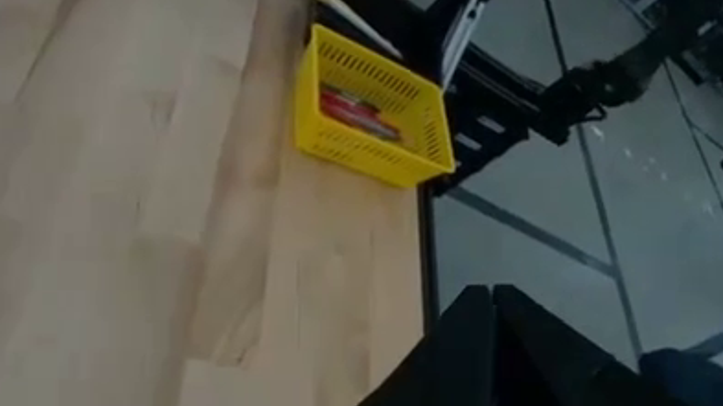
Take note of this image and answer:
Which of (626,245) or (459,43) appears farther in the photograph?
(626,245)

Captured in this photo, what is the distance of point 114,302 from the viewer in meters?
0.382

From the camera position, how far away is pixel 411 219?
584 millimetres

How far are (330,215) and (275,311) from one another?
0.111 m

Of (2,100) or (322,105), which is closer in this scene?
(2,100)

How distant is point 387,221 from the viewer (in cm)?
56.3

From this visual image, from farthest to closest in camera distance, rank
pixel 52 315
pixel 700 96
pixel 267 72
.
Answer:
pixel 700 96, pixel 267 72, pixel 52 315

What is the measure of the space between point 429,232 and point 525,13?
3107 millimetres

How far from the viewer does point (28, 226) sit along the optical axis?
14.85 inches

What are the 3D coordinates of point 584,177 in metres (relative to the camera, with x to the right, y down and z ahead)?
(1.083, -0.126, 2.786)

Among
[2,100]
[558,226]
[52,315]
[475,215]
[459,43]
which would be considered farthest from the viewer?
[558,226]

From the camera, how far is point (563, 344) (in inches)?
2.99

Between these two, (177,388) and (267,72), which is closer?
(177,388)

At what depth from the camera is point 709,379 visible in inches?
51.37

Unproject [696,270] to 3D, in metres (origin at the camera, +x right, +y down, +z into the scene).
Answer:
(1.837, 0.374, 3.045)

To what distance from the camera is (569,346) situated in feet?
0.247

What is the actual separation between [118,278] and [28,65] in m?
0.161

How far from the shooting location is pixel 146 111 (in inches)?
18.43

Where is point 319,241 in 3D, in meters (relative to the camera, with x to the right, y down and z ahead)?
(-0.033, 0.032, 0.501)

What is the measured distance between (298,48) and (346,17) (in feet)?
0.190

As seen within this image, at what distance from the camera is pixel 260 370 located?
0.414 meters

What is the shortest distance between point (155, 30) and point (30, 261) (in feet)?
0.756

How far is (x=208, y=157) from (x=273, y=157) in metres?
0.059
